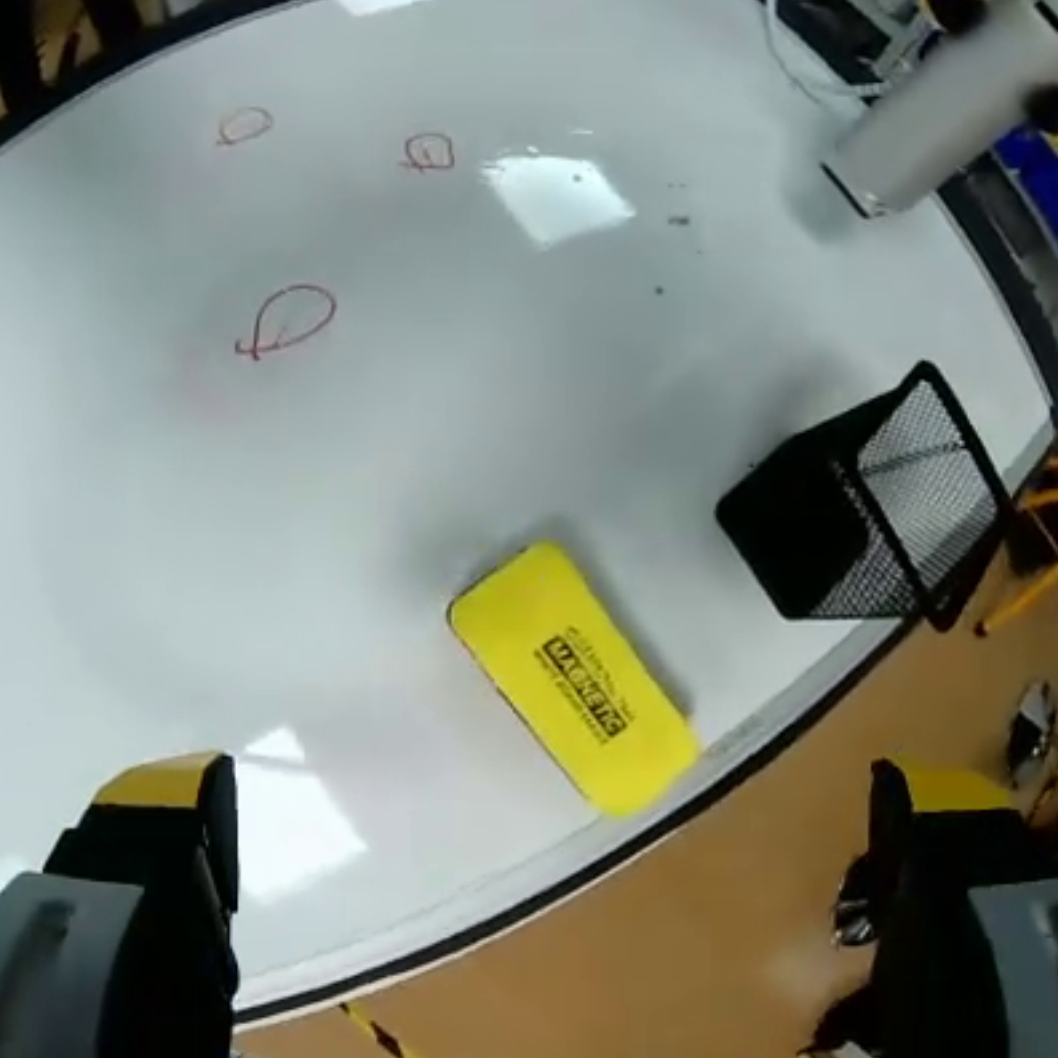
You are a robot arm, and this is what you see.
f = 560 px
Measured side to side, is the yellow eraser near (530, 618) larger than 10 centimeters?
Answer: No
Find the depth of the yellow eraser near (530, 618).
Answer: 20.3 centimeters
